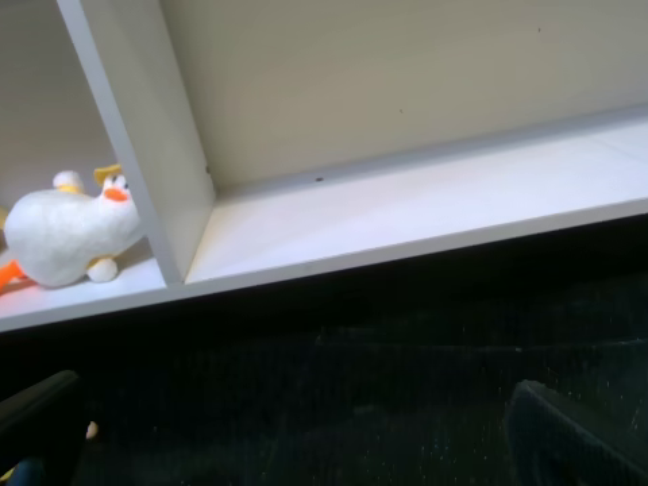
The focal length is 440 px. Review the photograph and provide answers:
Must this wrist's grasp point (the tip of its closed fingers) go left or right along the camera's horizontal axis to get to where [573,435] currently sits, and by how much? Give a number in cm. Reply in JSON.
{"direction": "right", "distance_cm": 4.9}

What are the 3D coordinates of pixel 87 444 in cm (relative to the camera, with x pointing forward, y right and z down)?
(31.5, -17.6, 15.0)

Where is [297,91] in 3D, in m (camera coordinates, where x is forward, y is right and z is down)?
(0.446, -0.027, -0.153)

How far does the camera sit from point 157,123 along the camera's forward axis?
0.320m

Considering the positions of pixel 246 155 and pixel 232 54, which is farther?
pixel 246 155

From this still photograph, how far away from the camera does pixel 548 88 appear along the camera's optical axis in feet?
1.547

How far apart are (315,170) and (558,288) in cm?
25.7

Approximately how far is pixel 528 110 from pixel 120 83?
40.3 cm

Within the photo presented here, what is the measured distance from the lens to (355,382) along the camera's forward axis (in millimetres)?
324

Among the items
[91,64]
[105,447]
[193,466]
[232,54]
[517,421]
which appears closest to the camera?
[517,421]

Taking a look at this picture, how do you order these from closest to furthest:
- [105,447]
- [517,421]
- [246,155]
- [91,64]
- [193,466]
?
[517,421], [91,64], [193,466], [105,447], [246,155]

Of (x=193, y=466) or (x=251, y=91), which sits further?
(x=251, y=91)

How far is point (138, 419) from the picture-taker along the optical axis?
0.328m

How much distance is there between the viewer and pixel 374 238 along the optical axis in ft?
1.066

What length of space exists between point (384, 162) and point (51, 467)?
421 millimetres

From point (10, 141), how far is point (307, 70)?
1.000 ft

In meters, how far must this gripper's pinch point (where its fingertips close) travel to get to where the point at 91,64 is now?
0.234

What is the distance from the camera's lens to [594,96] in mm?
480

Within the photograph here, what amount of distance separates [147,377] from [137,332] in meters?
0.074

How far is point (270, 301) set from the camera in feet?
1.411

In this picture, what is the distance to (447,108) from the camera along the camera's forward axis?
0.469 meters

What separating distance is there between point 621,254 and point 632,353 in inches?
4.86

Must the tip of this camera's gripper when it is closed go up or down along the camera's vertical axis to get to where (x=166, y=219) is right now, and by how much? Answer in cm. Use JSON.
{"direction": "up", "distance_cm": 4.8}

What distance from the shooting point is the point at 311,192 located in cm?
43.1

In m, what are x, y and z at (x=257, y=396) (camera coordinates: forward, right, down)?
(0.328, -0.050, 0.115)

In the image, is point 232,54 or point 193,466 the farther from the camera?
point 232,54

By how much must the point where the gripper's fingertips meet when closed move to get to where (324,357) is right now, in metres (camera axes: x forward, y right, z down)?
(0.253, 0.006, 0.059)
